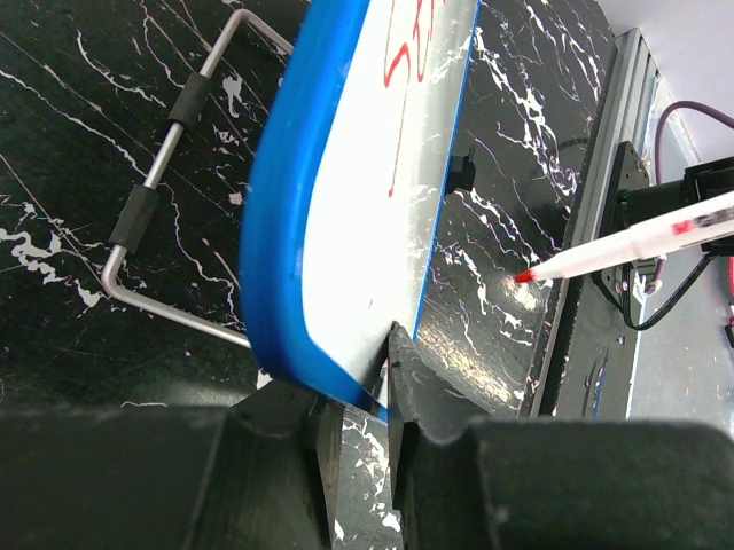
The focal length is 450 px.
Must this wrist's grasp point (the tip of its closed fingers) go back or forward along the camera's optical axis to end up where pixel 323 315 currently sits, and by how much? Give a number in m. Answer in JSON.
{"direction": "back", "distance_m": 0.080}

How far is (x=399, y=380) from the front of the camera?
0.101 meters

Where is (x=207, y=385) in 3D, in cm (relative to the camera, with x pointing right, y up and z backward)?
(-7.1, -4.7, -19.5)

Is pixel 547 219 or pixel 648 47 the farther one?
pixel 648 47

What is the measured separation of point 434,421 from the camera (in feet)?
0.257

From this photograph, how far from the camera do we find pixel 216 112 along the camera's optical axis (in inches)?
8.35

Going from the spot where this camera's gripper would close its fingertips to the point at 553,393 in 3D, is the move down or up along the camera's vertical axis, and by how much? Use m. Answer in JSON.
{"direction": "down", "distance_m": 0.075}

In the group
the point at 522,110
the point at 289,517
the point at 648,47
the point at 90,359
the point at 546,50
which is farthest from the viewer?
the point at 648,47

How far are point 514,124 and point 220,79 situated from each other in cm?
25.7

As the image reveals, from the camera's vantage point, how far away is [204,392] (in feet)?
0.637

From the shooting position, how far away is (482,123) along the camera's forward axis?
0.348 metres

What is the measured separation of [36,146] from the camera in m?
0.166

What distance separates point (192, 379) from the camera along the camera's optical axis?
0.191 m

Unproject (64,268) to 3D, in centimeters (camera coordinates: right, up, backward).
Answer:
(-11.5, 0.4, -16.7)

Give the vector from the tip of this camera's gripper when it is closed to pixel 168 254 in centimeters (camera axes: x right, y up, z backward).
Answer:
(-8.4, 3.0, -4.2)

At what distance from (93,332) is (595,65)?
0.559 metres

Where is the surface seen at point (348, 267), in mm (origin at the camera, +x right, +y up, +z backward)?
(-4, 2, -78)

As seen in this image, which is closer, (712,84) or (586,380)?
(586,380)

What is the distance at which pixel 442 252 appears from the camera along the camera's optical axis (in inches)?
11.85

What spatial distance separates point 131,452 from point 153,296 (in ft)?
0.557

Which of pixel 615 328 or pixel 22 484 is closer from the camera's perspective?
pixel 22 484

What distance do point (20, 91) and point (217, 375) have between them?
134 mm

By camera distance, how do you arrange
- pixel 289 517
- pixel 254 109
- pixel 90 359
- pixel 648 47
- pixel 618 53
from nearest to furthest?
pixel 289 517 < pixel 90 359 < pixel 254 109 < pixel 618 53 < pixel 648 47

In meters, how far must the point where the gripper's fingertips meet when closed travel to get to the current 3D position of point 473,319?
0.181

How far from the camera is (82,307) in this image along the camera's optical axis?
0.169 metres

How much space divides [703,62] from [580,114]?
309mm

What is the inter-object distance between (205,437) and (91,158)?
0.597ft
